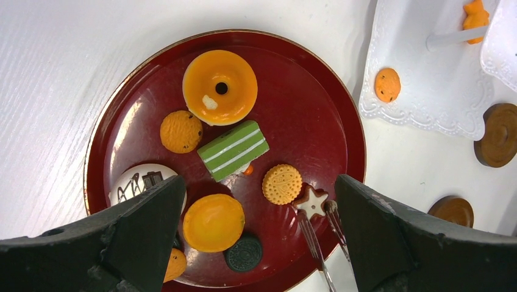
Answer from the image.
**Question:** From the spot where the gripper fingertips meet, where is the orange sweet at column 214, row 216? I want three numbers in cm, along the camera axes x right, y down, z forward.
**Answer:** -4.7, 5.1, 11.4

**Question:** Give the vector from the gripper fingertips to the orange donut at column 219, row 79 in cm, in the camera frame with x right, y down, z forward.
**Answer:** -3.8, -8.1, 9.3

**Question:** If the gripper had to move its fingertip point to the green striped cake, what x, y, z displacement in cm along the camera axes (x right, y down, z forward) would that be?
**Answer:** -3.1, -1.2, 10.9

